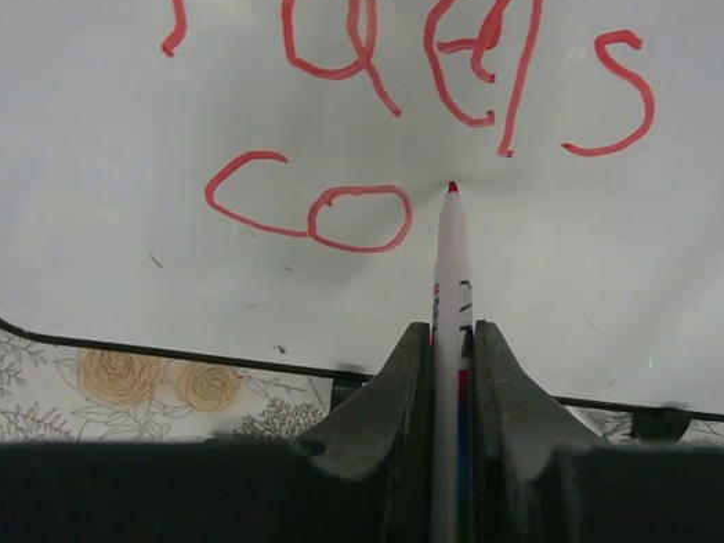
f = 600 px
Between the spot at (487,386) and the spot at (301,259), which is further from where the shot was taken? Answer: the spot at (301,259)
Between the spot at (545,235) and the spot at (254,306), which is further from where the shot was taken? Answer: the spot at (254,306)
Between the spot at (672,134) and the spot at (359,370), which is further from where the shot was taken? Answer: the spot at (359,370)
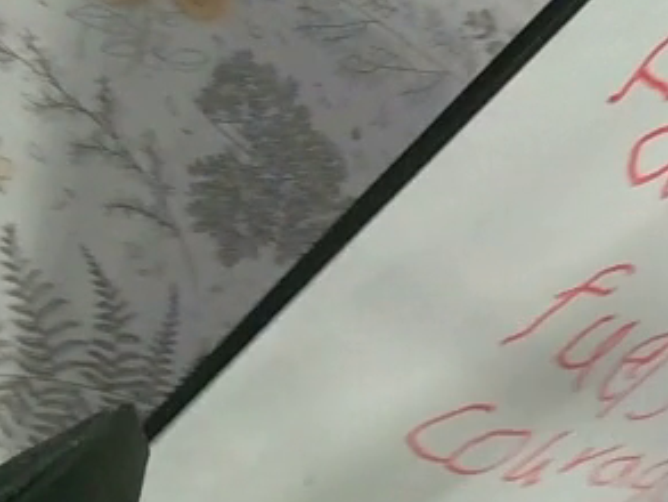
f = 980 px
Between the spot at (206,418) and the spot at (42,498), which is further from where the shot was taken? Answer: the spot at (206,418)
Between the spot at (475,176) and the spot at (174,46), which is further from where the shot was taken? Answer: the spot at (174,46)
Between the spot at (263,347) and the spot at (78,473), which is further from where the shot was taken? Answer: the spot at (263,347)
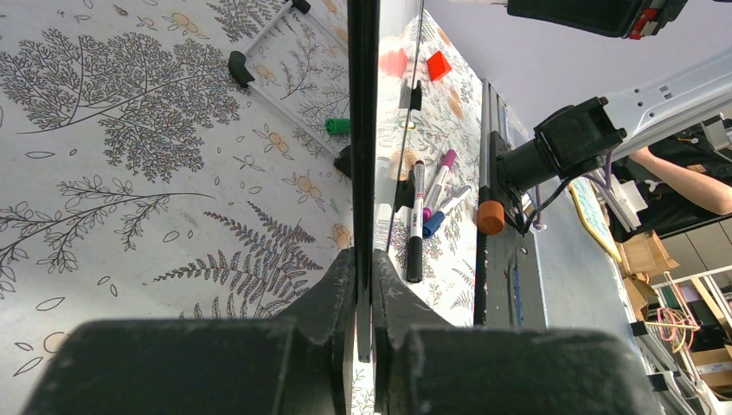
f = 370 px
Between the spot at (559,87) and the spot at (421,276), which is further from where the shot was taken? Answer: the spot at (559,87)
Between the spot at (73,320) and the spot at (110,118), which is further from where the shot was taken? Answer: the spot at (110,118)
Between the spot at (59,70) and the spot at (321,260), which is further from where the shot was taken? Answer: the spot at (321,260)
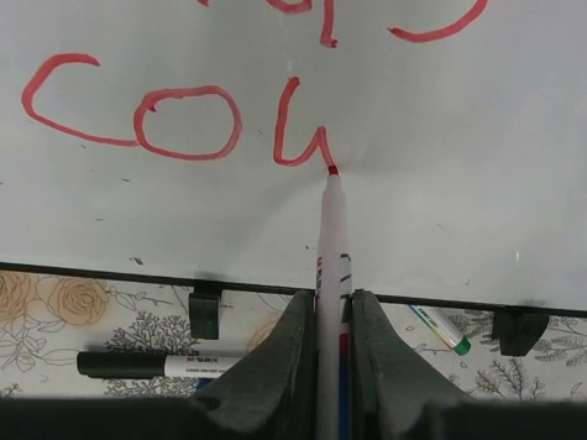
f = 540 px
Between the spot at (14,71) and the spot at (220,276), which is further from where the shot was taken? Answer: the spot at (220,276)
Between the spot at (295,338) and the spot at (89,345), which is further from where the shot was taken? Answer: the spot at (89,345)
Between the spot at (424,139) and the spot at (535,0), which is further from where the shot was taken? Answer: the spot at (424,139)
